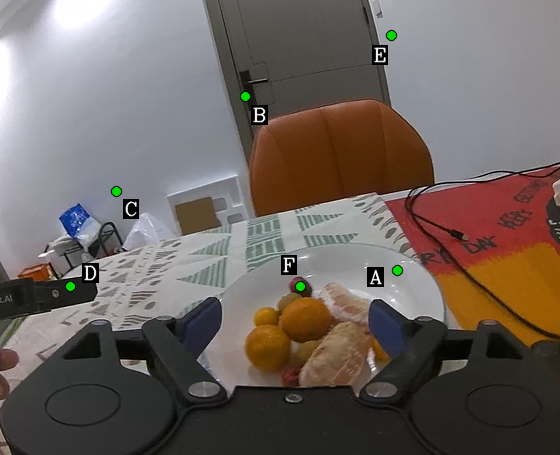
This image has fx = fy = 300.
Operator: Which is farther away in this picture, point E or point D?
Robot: Point E is further.
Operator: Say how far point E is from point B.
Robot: Around 852 millimeters, point to point.
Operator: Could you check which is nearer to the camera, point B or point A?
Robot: Should be point A.
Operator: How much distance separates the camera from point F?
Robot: 299 millimeters.
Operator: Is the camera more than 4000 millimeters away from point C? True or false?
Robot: False
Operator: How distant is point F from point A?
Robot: 97 millimeters
